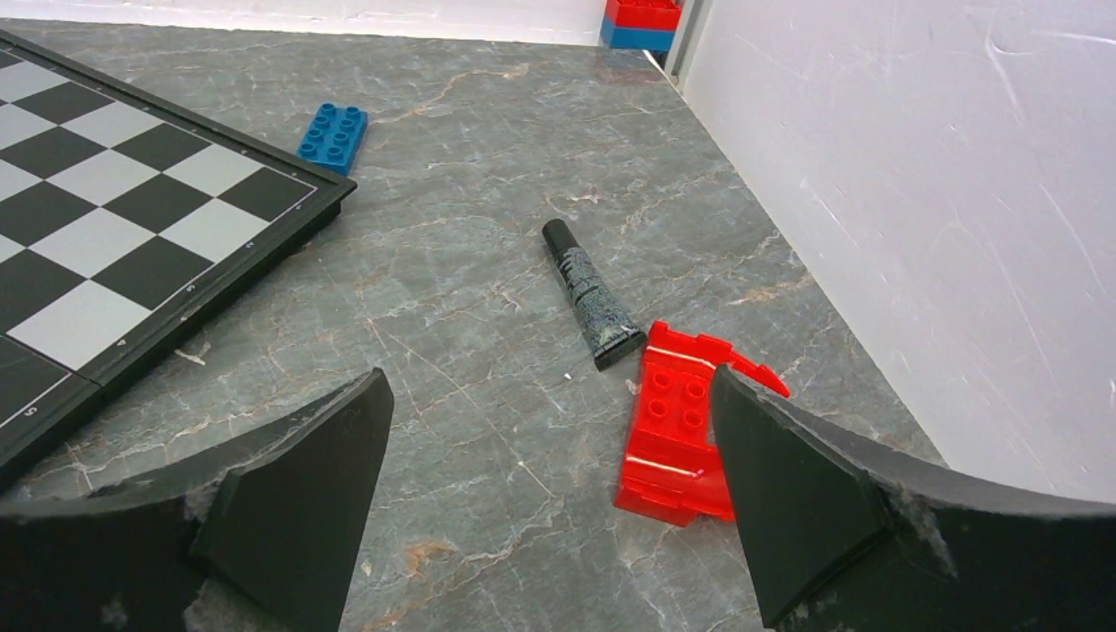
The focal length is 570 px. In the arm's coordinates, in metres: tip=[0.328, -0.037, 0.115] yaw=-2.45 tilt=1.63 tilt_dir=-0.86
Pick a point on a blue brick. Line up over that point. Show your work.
Blue brick: at (330, 138)
Going straight down, the gripper lands at: (508, 537)
Offset right in the image ~ -0.131 m
Offset up in the image ~ 0.241 m
Image right, in the arm's axes = (cos(yaw), sin(yaw)) = (cos(-2.45), sin(-2.45)) = (-0.770, -0.638)
Image up, in the arm's axes = (-sin(yaw), cos(yaw)) = (0.638, -0.770)
Move = offset right * image right + offset up * image up = -0.131 * (-0.770, -0.638) + 0.241 * (0.638, -0.770) = (0.255, -0.102) m
Goal = tip + move = (0.328, -0.037) + (0.255, -0.102) = (0.583, -0.139) m
Distance to move = sqrt(0.255**2 + (-0.102)**2) = 0.275 m
Lined up to begin with (within 0.02 m)? 0.275 >= 0.02, so no
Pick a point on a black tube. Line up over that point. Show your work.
Black tube: at (613, 335)
Going straight down, the gripper lands at: (508, 537)
Offset right in the image ~ 0.045 m
Offset up in the image ~ 0.099 m
Image right, in the arm's axes = (cos(yaw), sin(yaw)) = (cos(-2.45), sin(-2.45)) = (-0.770, -0.638)
Image up, in the arm's axes = (-sin(yaw), cos(yaw)) = (0.638, -0.770)
Move = offset right * image right + offset up * image up = 0.045 * (-0.770, -0.638) + 0.099 * (0.638, -0.770) = (0.029, -0.105) m
Goal = tip + move = (0.328, -0.037) + (0.029, -0.105) = (0.357, -0.142) m
Distance to move = sqrt(0.029**2 + (-0.105)**2) = 0.109 m
Lined up to begin with (within 0.02 m)? 0.109 >= 0.02, so no
